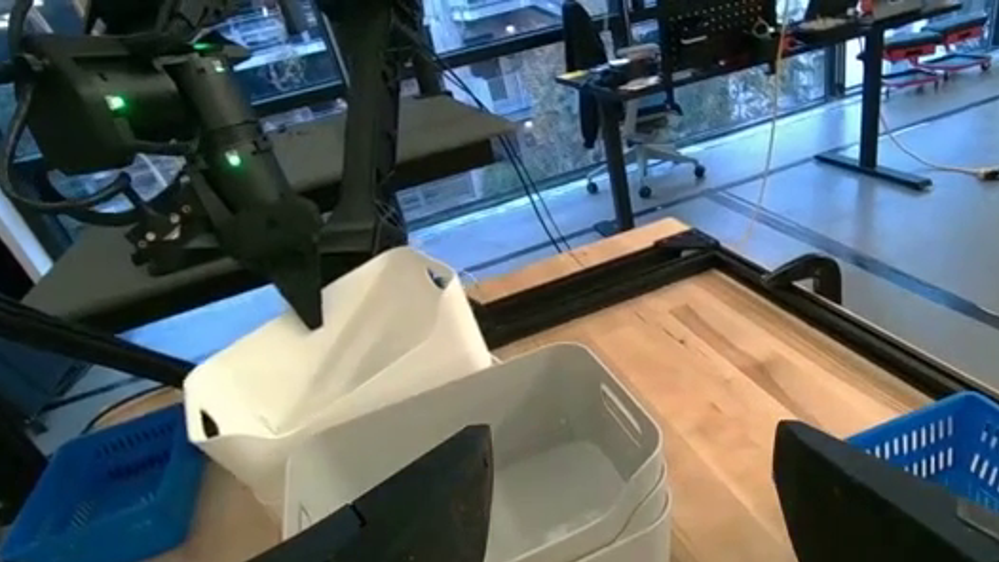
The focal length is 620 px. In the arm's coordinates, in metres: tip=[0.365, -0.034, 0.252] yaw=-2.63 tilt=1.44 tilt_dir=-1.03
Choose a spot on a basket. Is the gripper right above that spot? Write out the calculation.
Basket: pixel (344, 361)
Going straight down, the gripper lands: below the image
Offset right in the image ≈ -0.240 m
Offset up in the image ≈ 0.347 m
Image right, in the arm's axes = (cos(yaw), sin(yaw)) = (cos(-2.63), sin(-2.63)) = (-0.872, -0.490)
Image up, in the arm's axes = (-sin(yaw), cos(yaw)) = (0.490, -0.872)
Move = offset right × image right + offset up × image up = -0.240 × (-0.872, -0.490) + 0.347 × (0.490, -0.872) = (0.379, -0.185) m
Goal = tip + move = (0.365, -0.034) + (0.379, -0.185) = (0.744, -0.219) m
Length of the move = √(0.379² + (-0.185)²) = 0.422 m
Lined up (within 0.02 m)? 0.422 ≥ 0.02, so no
